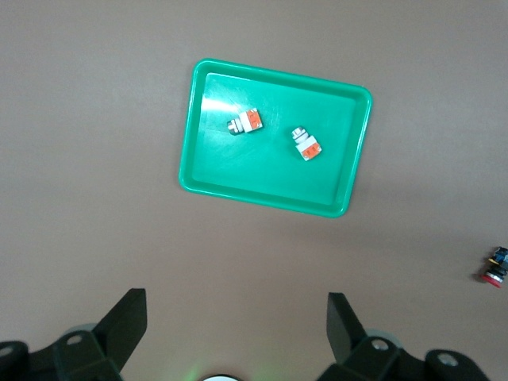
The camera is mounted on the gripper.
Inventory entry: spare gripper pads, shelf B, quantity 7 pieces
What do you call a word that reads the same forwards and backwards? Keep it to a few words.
A palindrome

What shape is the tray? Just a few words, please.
Rectangular with rounded corners

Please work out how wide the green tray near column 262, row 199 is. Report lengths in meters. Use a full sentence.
The real width of the green tray near column 262, row 199 is roughly 0.34 meters.

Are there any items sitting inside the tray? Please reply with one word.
Yes

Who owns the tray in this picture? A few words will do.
Can't tell from the photo

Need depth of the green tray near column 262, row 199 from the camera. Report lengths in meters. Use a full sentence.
In camera coordinates, the green tray near column 262, row 199 has a depth of 0.61 meters.

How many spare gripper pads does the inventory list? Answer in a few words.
7 pieces

